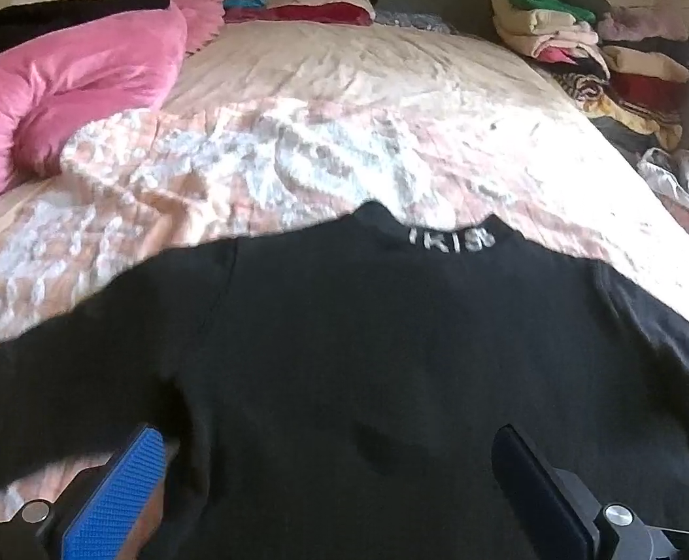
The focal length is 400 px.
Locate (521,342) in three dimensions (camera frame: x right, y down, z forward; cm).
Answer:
(13.7, 4.5, 28.7)

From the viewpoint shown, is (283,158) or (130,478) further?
(283,158)

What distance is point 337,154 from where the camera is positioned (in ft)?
1.579

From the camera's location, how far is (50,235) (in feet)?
1.089

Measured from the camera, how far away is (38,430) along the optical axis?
0.184 metres

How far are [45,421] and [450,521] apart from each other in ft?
0.821

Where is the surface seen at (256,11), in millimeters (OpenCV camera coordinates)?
(-343, -1126, 1377)

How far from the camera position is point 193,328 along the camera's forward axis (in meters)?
0.255

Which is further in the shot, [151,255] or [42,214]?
[42,214]

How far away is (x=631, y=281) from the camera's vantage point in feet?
1.195

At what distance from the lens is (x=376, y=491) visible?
0.637 feet

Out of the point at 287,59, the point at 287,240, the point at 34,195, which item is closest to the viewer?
the point at 287,240

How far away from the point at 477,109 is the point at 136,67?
634mm

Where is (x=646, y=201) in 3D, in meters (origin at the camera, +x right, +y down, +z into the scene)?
(0.537, -0.154, 0.560)

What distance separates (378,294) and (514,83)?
100.4 cm

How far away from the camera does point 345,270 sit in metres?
0.316

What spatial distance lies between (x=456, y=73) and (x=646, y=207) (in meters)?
0.616

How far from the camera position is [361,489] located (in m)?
0.194

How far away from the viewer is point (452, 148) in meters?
0.551

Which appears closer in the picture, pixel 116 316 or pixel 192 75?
pixel 116 316

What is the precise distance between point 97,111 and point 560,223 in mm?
639

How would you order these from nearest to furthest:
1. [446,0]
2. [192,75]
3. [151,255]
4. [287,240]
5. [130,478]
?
[130,478] → [151,255] → [287,240] → [192,75] → [446,0]

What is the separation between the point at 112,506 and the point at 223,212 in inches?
13.22
